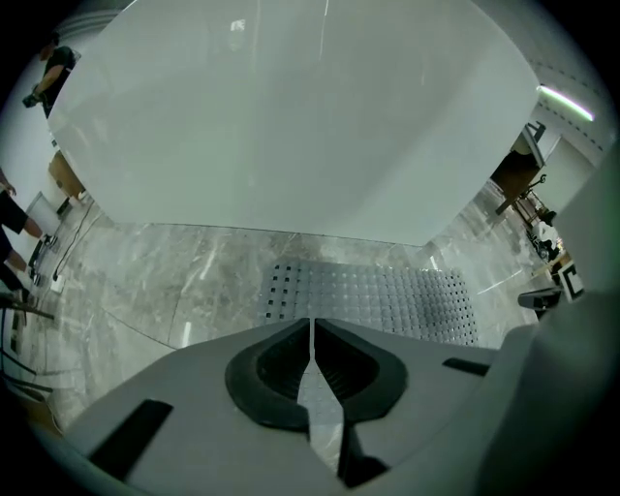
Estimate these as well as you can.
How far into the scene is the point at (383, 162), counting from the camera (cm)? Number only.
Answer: 22.4
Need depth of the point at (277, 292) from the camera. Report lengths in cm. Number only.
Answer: 31.1
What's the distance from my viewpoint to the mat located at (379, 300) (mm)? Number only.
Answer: 323
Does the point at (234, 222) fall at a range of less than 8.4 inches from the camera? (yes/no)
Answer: No.
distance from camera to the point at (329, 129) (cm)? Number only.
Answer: 18.5
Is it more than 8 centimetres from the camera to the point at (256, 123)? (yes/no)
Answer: Yes.
